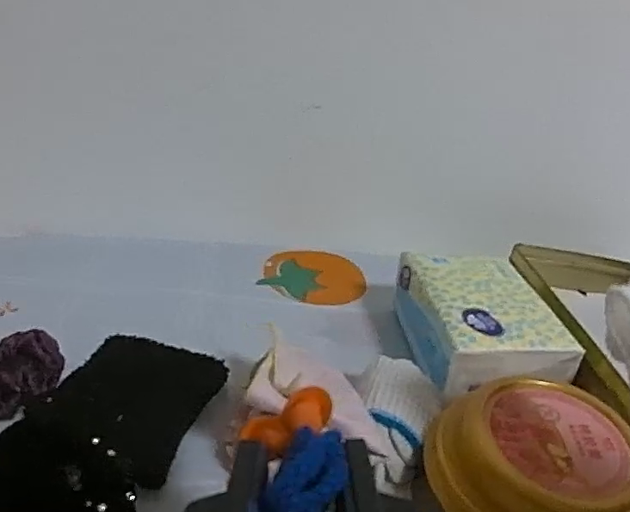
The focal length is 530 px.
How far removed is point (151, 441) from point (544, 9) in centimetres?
44.8

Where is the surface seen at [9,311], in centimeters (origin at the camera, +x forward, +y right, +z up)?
(32.4, -21.3, -3.3)

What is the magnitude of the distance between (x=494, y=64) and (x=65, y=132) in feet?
1.208

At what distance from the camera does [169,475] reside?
224 millimetres

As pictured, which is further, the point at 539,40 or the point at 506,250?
the point at 506,250

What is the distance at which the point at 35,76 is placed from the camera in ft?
1.250

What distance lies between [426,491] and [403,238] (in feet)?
0.974

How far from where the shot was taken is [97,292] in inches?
14.28

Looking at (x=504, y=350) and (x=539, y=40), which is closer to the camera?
(x=504, y=350)

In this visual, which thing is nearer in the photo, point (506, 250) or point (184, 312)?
point (184, 312)

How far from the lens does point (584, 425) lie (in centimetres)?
21.3

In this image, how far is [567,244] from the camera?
50.7cm

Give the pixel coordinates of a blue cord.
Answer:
(304, 494)

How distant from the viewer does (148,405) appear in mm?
245

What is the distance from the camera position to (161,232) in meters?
0.457

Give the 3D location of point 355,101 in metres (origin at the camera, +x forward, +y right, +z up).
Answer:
(0.428, 0.033, 0.130)

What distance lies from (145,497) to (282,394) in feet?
0.270

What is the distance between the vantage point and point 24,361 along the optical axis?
234 mm
